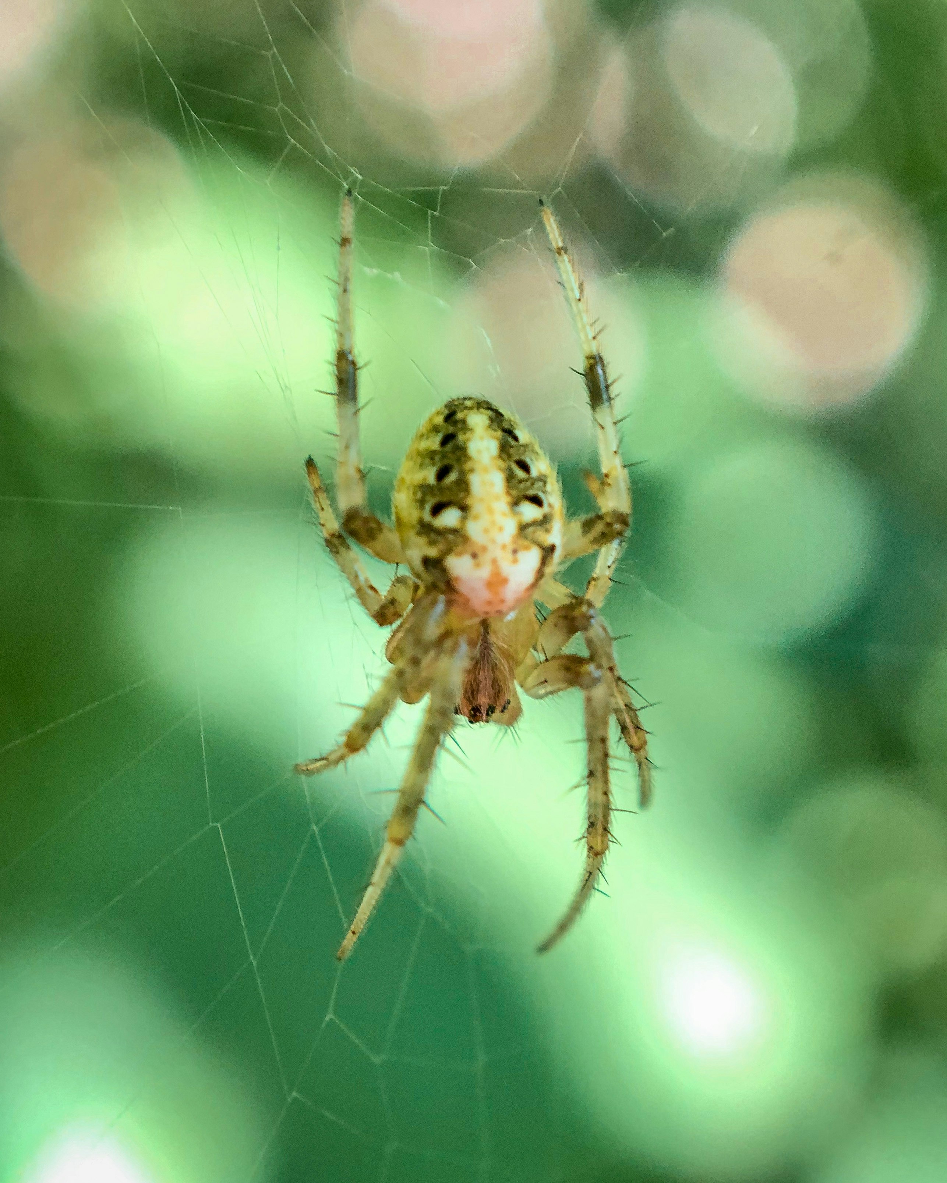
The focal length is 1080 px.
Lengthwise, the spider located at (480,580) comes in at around 2.3 centimetres.
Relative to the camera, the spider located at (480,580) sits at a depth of 3.1 centimetres.
